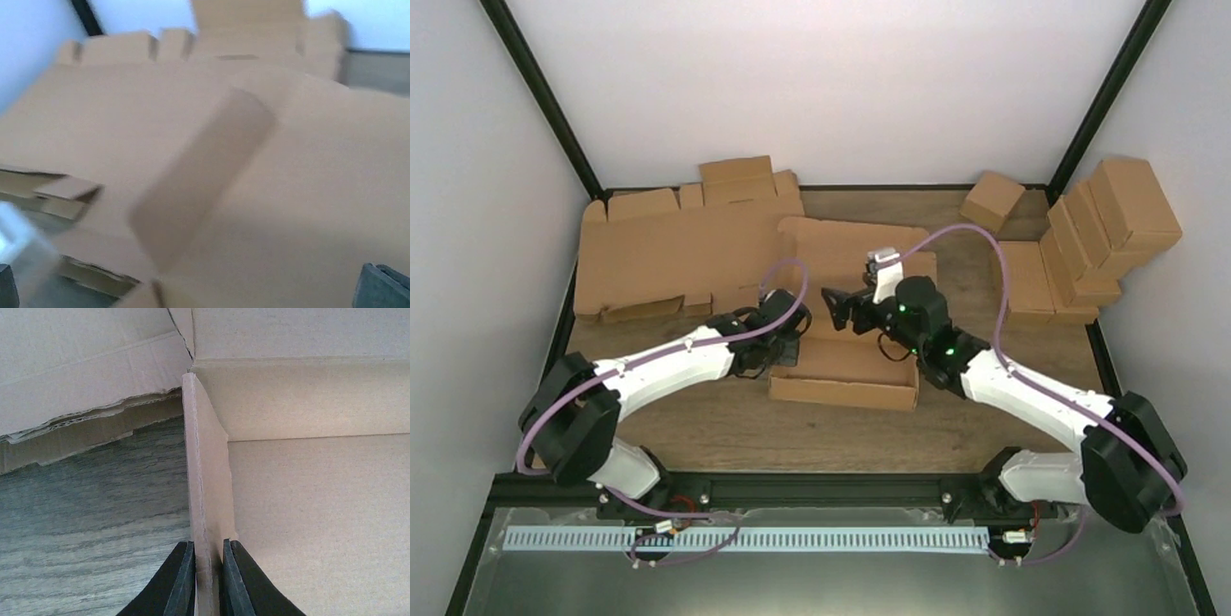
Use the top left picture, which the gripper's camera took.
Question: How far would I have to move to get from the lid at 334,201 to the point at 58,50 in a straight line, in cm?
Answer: 62.8cm

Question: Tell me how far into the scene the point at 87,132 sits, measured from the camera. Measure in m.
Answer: 0.534m

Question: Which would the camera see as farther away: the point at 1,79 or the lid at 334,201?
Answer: The point at 1,79

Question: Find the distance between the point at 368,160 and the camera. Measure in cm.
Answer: 30.1cm

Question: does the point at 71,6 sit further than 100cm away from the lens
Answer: Nope

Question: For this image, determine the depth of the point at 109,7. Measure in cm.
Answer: 73.3cm

